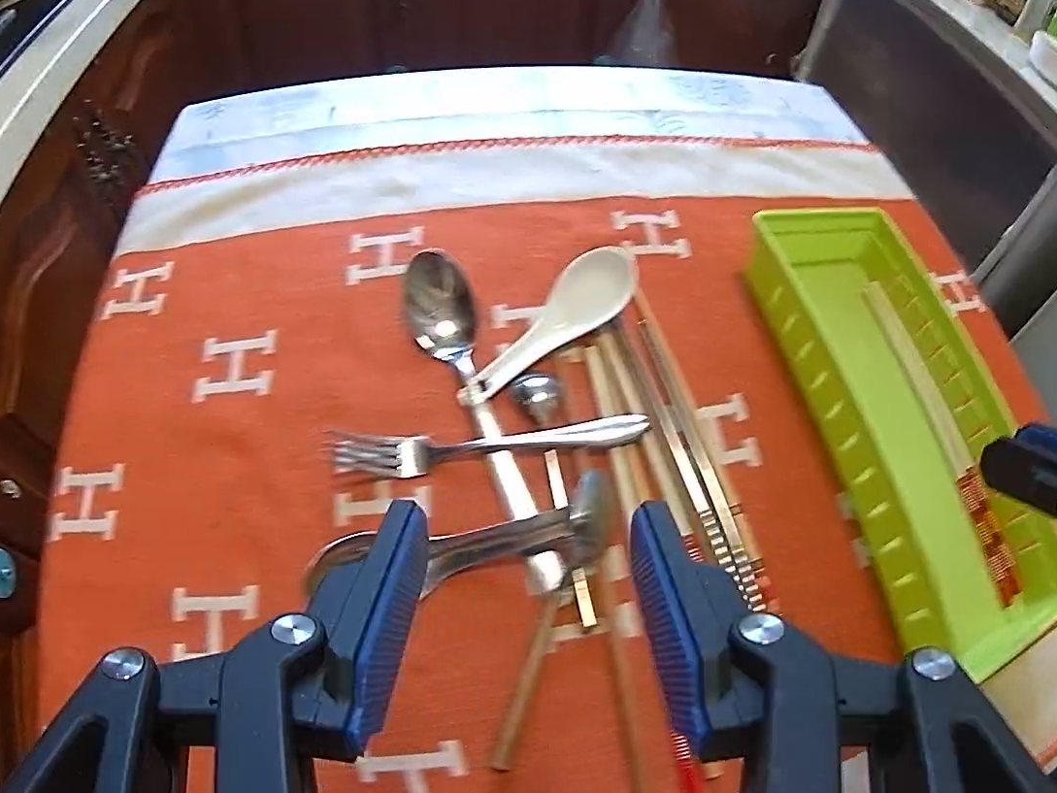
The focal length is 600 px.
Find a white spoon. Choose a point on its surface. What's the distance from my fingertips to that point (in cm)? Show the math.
Where the fingertips would meet: at (530, 508), depth ~ 13.1 cm
White spoon: at (597, 283), depth ~ 33.8 cm
Ahead = object depth - fingertip depth = 33.8 - 13.1 = 20.7 cm
Right of the fingertips ~ 3.8 cm
Down from the fingertips ~ -7.4 cm
Straight-line distance = sqrt(ahead**2 + right**2 + down**2) = sqrt(20.7**2 + 3.8**2 + (-7.4)**2) = 22.3 cm
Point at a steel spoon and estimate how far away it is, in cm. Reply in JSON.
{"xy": [436, 292], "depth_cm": 32.7}
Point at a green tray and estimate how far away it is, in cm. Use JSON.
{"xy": [813, 266], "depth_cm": 39.0}
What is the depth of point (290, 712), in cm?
6.2
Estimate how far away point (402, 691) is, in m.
0.23
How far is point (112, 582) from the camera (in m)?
0.23
